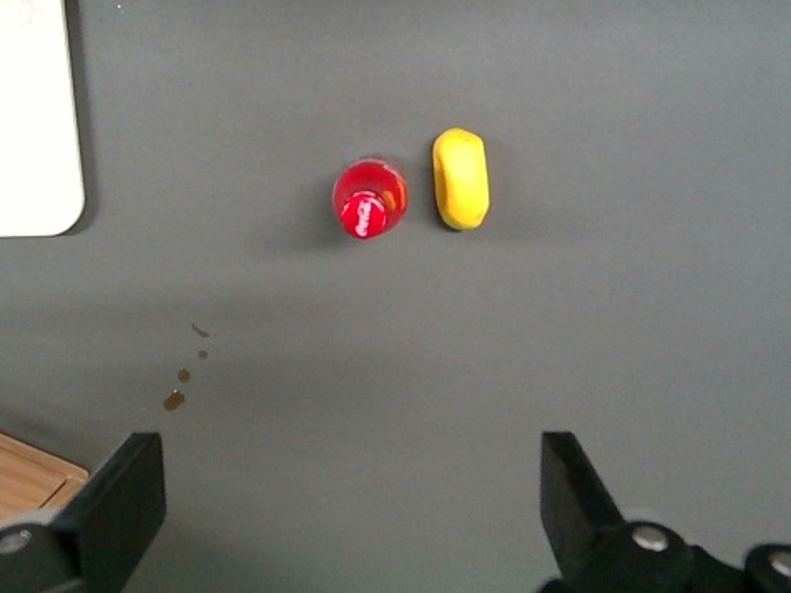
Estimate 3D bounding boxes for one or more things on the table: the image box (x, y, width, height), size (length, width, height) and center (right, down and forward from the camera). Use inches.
- red bottle: [332, 158, 75, 81], [1.8, 1.6, 7.2], [-0.6, -3.1, 18.0] in
- yellow sponge: [434, 128, 56, 103], [3.2, 1.6, 1.8], [2.1, -3.8, 20.6] in

